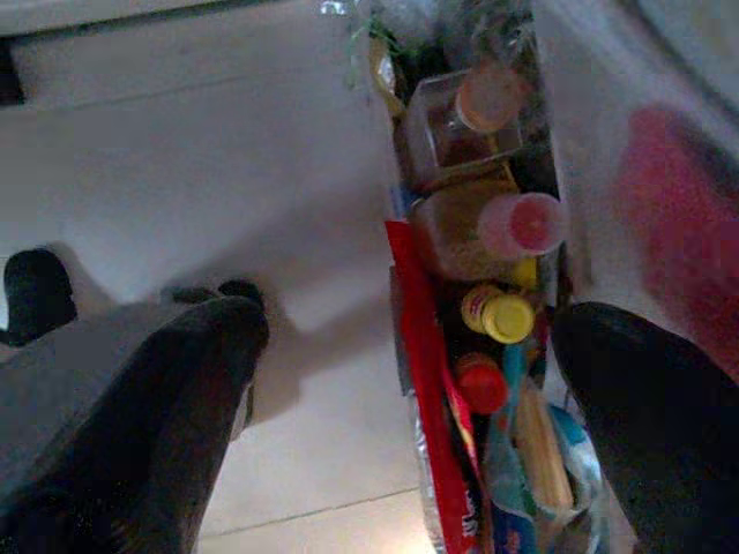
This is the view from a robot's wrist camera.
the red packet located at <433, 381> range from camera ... 37.0 cm.
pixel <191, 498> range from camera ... 6.9 cm.
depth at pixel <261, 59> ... 57.3 cm.
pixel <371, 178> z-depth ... 60.4 cm.
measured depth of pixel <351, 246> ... 61.6 cm.
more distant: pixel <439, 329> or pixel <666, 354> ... Pixel <439, 329>.
